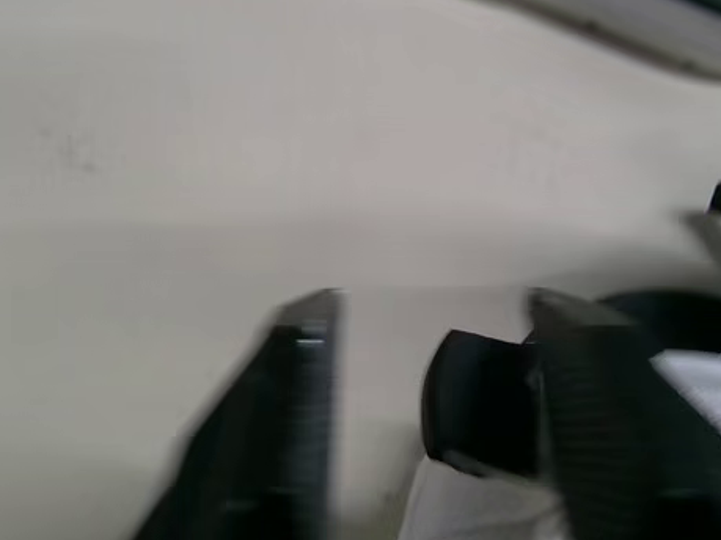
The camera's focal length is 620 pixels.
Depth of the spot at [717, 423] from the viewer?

2.6 in

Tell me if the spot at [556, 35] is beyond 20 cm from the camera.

Yep

